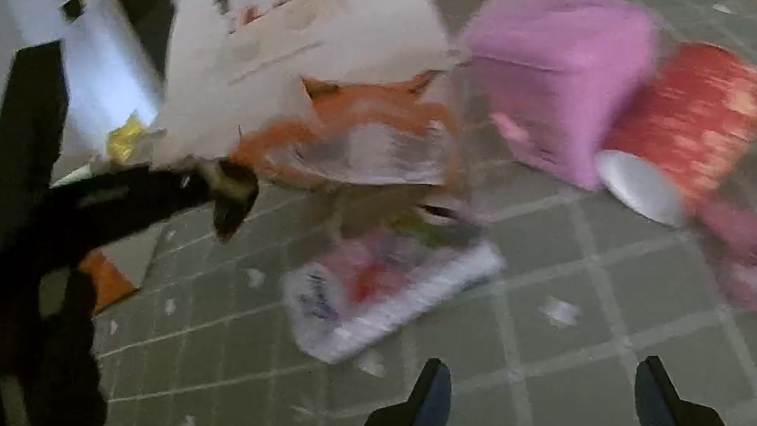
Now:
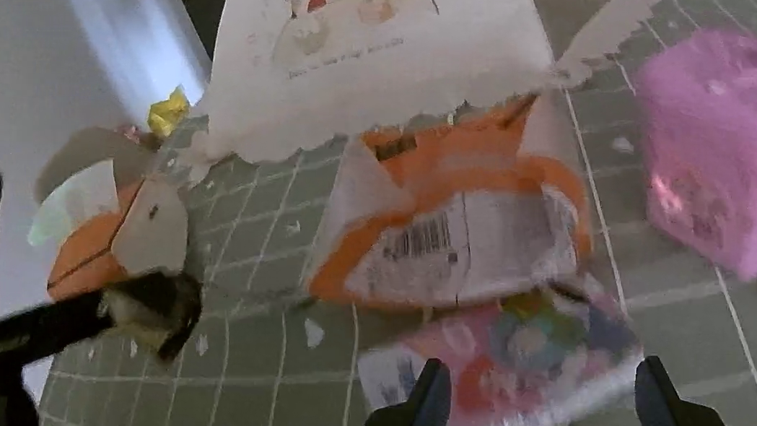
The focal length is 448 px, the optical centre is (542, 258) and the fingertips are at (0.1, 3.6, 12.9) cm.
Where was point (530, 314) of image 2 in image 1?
[406, 228]
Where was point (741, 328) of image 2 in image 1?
[588, 226]
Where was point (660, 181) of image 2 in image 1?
[505, 117]
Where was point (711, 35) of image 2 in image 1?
out of view
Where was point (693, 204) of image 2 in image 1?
[530, 131]
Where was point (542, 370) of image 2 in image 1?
[411, 266]
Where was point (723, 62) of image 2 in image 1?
[533, 13]
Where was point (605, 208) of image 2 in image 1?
[481, 151]
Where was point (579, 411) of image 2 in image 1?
[440, 295]
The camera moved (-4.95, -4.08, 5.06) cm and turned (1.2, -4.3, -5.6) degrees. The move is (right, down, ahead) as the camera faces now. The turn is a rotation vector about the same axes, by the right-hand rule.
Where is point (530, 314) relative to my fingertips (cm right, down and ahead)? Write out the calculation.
Same point in image 1: (406, 228)
Lens distortion: small
Corrected for the turn = (406, 228) rotated by (-1.2, 4.3, 5.6) degrees = (445, 227)
Disparity in y = 227 - 314 = -87 px
Pixels from centre = 227 - 258 = -31 px
Depth = (focal length * move down - pixels from centre * move ahead) / disparity = (448 * (-4.08) - (-31) * 5.06) / (-87) = (-1827.84 - (-156.86)) / (-87) = -1670.98 / (-87) = 19.2 cm
Right of the camera = (x - centre x) * depth / focal length = (530 - 542) * 19.2 / 448 = -0.5 cm
Down from the camera = (y - centre y) * depth / focal length = (314 - 258) * 19.2 / 448 = 2.4 cm
From the fingertips = (right, down, depth) - fingertips = (-0.5, 2.4, 19.2) - (0.1, 3.6, 12.9) = (-0.6, -1.2, 6.3) cm
Between the fingers? no
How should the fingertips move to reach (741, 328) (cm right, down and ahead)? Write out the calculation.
Same point in image 1: (588, 226)
Lens distortion: too large to triangulate
Depth by eye ≈ 18.8 cm
Right of the camera ≈ 9.1 cm
Down from the camera ≈ 3.2 cm
From the fingertips = (right, down, depth) - fingertips = (9.1, 3.2, 18.8) - (0.1, 3.6, 12.9) = (9.0, -0.4, 5.9) cm
Between the fingers? no
